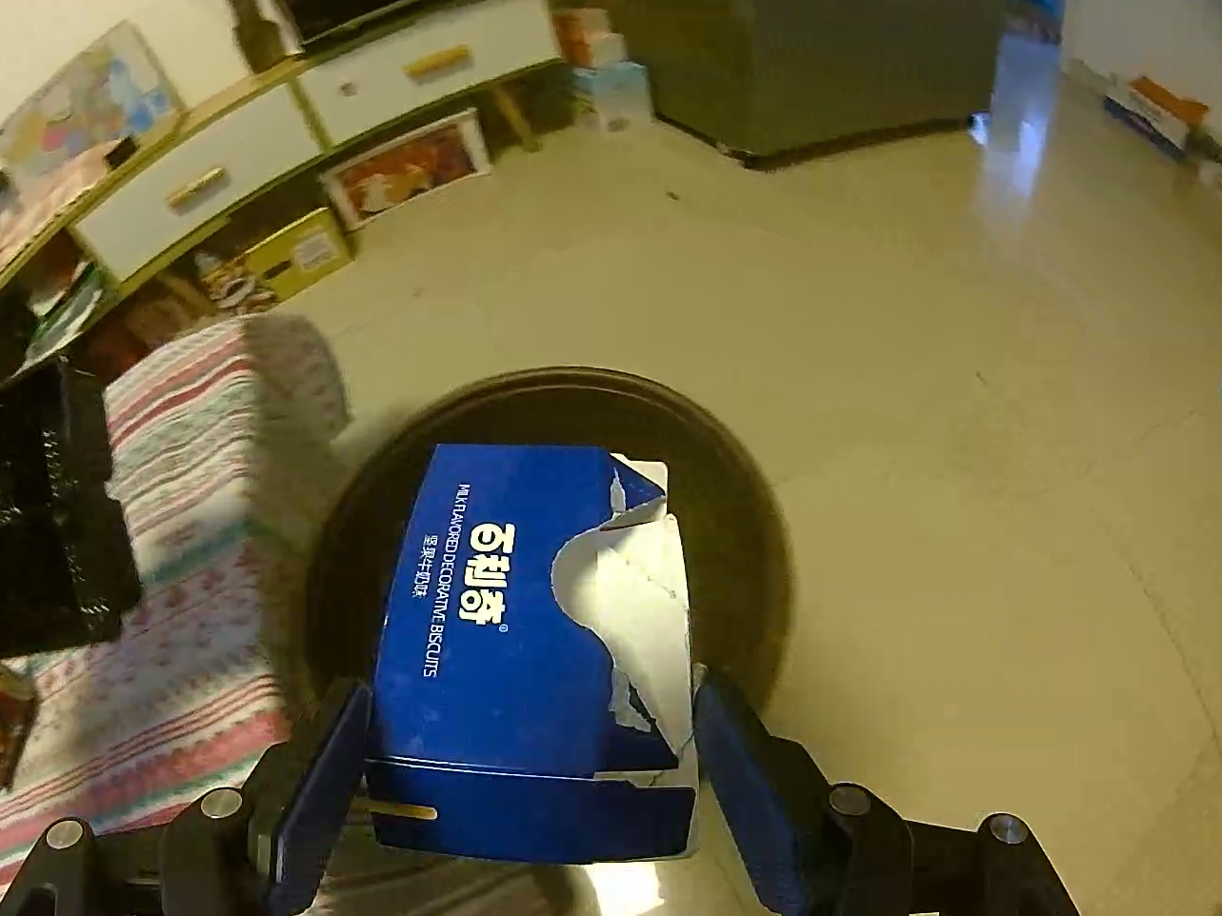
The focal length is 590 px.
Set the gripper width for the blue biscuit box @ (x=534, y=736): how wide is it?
6.5cm
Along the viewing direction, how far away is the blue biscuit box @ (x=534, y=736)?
10.6cm
